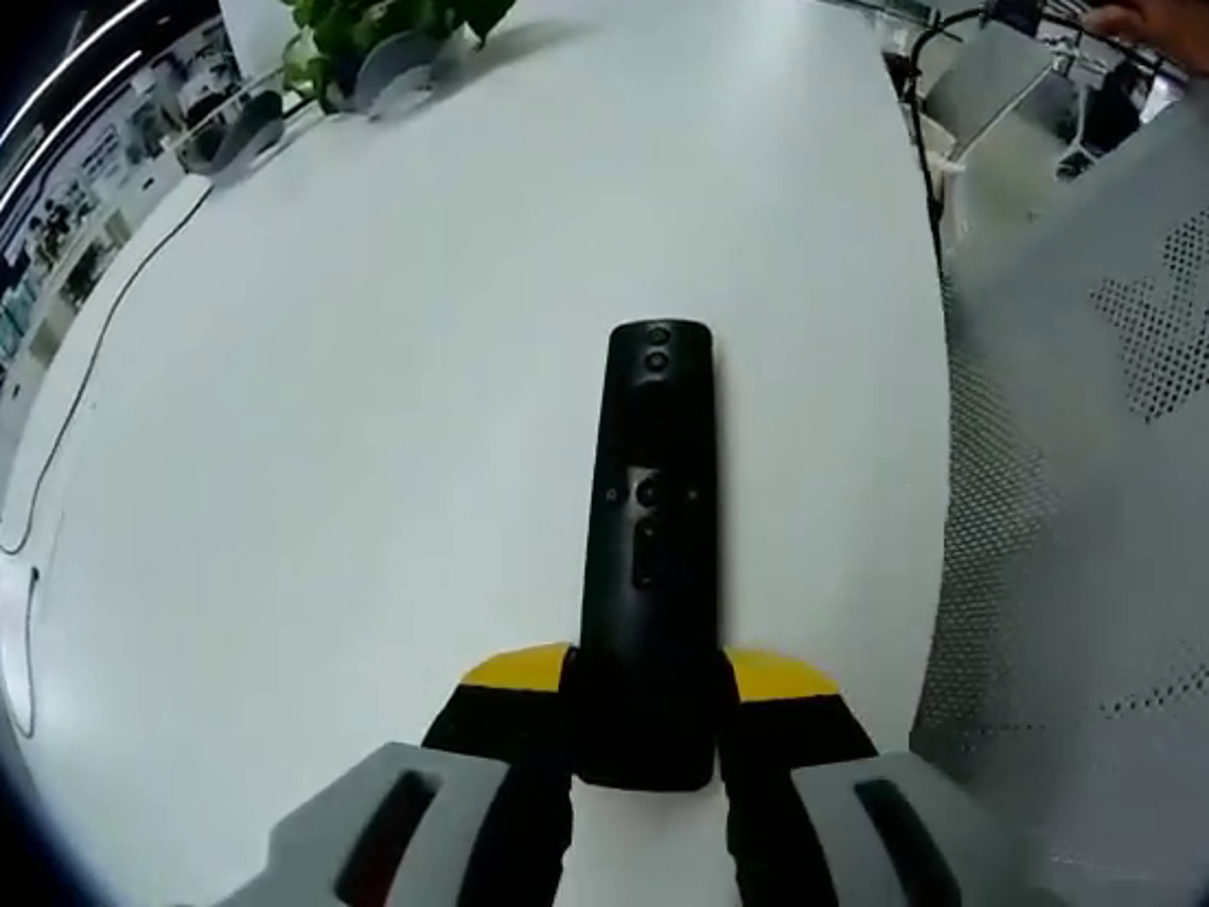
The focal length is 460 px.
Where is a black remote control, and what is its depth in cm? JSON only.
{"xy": [645, 667], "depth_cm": 9.7}
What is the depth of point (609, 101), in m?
0.307
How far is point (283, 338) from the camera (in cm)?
18.8
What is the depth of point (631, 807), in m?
0.099
